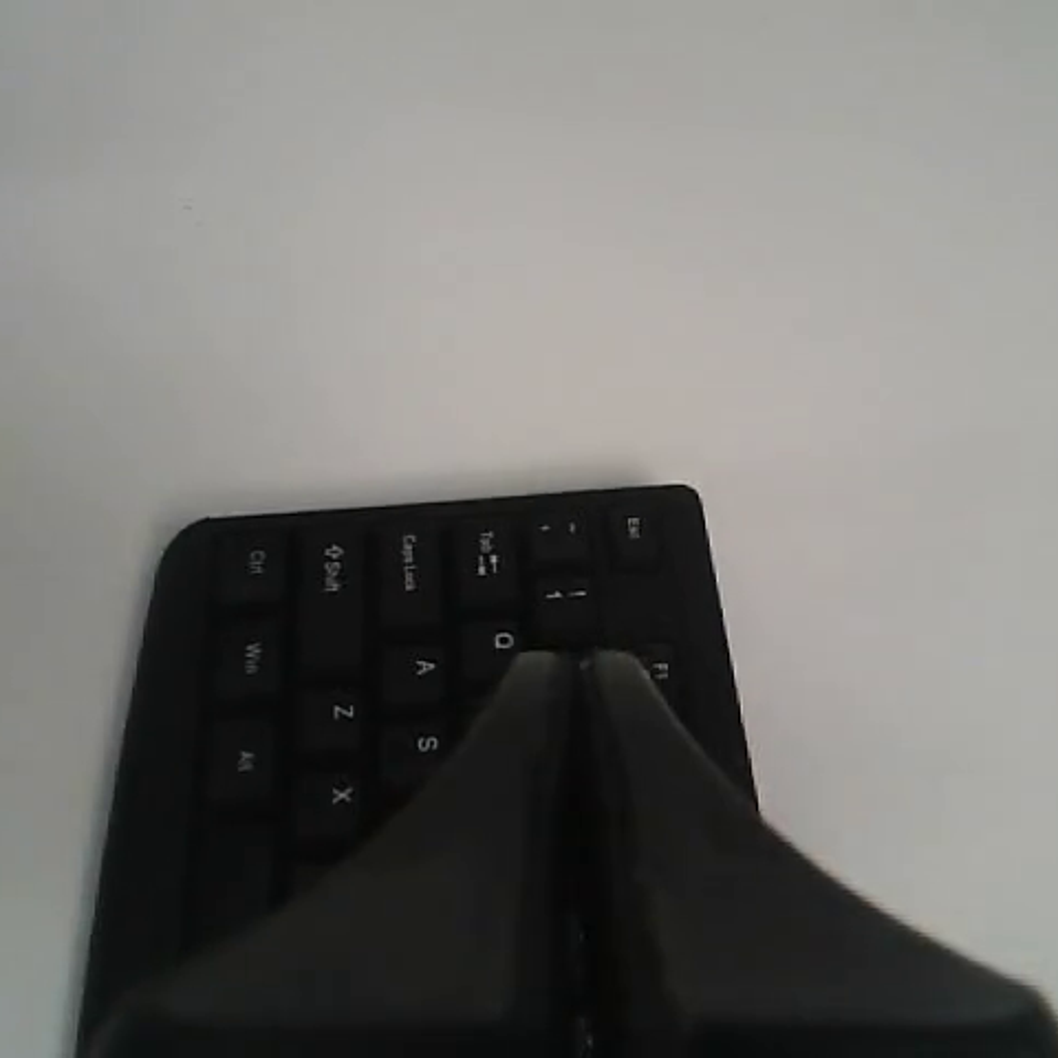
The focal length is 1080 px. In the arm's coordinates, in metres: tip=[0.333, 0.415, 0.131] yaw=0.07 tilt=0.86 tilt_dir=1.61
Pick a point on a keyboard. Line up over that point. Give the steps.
Keyboard: at (366, 664)
Spot straight below the gripper: (529, 939)
Gap right in the picture ≈ -0.040 m
Gap up in the picture ≈ 0.058 m
Picture right, in the arm's axes = (cos(yaw), sin(yaw)) = (cos(0.07), sin(0.07)) = (0.998, 0.070)
Picture up, in the arm's axes = (-sin(yaw), cos(yaw)) = (-0.070, 0.998)
Move = gap right × picture right + gap up × picture up = -0.040 × (0.998, 0.070) + 0.058 × (-0.070, 0.998) = (-0.044, 0.055) m
New position = tip + move = (0.333, 0.415) + (-0.044, 0.055) = (0.289, 0.470) m
Length of the move = √((-0.044)² + 0.055²) = 0.070 m
Lined up already (within 0.02 m)? 0.070 ≥ 0.02, so no
